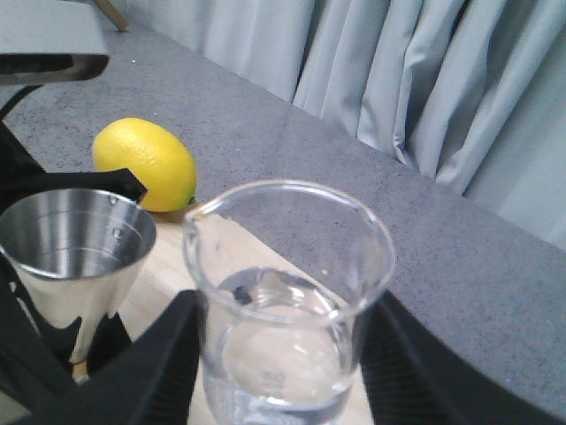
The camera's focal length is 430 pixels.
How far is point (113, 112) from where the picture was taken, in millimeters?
About 502 millimeters.
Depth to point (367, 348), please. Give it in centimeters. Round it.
About 11 centimeters.
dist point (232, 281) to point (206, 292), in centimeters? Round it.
About 5 centimeters.
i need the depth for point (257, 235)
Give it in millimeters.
About 138 millimeters.
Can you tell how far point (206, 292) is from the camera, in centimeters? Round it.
About 10 centimeters.
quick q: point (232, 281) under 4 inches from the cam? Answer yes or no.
No.
